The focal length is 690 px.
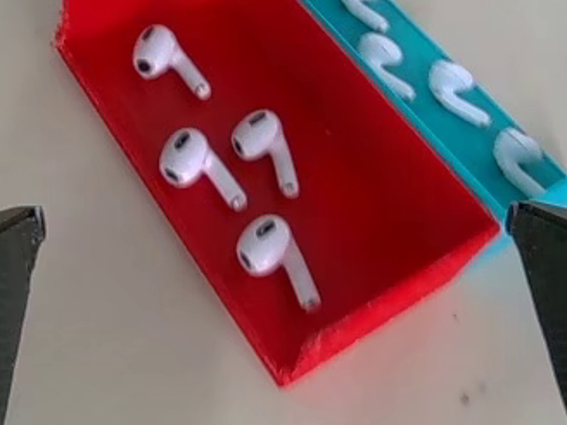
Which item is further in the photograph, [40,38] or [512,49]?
[512,49]

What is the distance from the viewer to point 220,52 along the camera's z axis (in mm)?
276

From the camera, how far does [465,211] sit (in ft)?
0.741

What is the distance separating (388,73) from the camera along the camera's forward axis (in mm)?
291

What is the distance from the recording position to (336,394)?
212mm

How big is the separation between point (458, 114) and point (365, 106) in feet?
0.199

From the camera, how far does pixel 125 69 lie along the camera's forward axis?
10.18 inches

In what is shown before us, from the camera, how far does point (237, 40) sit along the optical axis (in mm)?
282

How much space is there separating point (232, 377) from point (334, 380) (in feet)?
0.105

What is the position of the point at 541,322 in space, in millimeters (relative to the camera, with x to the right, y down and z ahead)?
(36, 15, 98)

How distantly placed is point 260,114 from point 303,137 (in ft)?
0.071

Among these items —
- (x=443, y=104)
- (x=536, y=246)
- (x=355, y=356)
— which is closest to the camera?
(x=536, y=246)

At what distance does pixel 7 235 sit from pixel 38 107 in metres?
0.166

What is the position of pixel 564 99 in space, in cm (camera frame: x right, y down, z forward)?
(12.9, -5.2, 31.7)

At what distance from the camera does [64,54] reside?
251 millimetres

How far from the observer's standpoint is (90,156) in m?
0.236

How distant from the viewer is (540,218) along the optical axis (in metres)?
0.098

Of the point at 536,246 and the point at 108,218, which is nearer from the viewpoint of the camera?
the point at 536,246

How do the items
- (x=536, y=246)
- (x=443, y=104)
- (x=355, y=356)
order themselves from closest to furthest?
(x=536, y=246)
(x=355, y=356)
(x=443, y=104)

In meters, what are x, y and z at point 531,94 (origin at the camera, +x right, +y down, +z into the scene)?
(0.113, -0.054, 0.314)

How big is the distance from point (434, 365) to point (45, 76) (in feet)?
0.563

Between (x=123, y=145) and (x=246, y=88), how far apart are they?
0.058 meters
